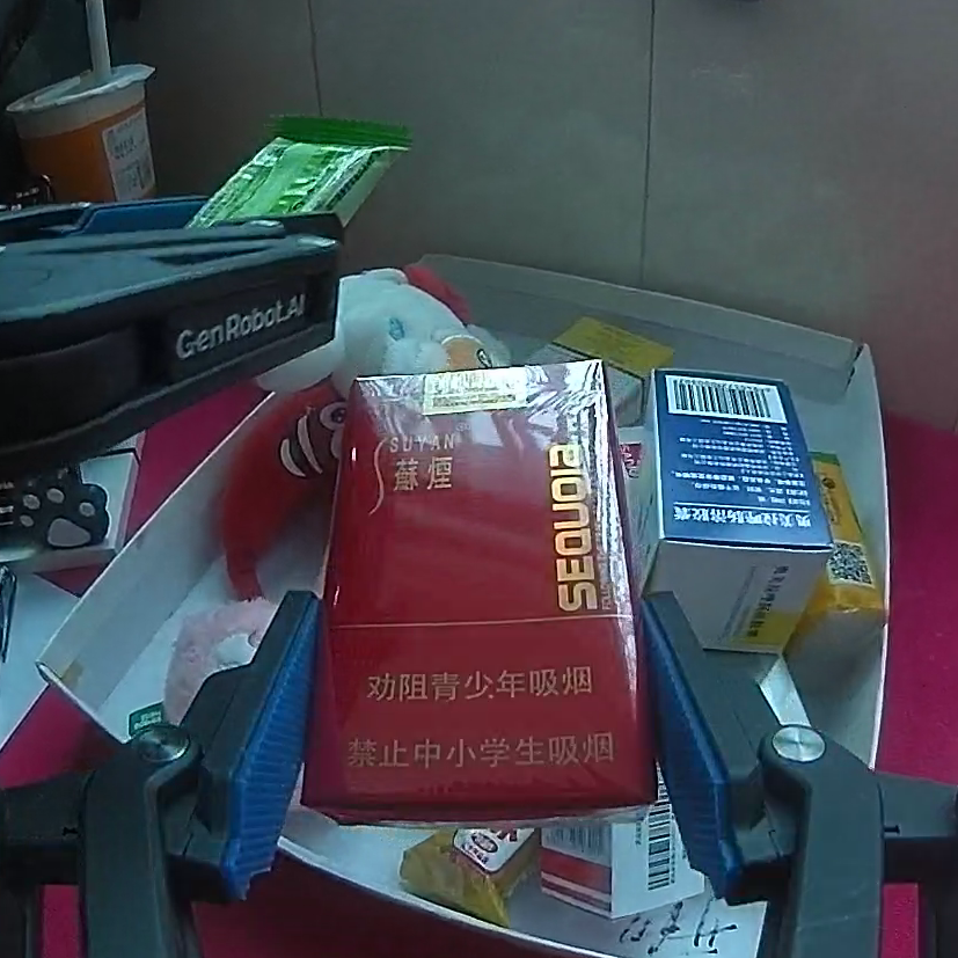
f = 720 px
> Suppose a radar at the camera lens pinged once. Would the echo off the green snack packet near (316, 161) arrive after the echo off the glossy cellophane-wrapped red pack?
yes
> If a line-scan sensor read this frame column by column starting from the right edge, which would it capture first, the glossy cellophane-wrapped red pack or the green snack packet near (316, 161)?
the glossy cellophane-wrapped red pack
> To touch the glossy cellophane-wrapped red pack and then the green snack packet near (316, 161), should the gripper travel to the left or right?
left
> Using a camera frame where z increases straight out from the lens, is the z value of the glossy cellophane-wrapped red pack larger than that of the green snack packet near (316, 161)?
no
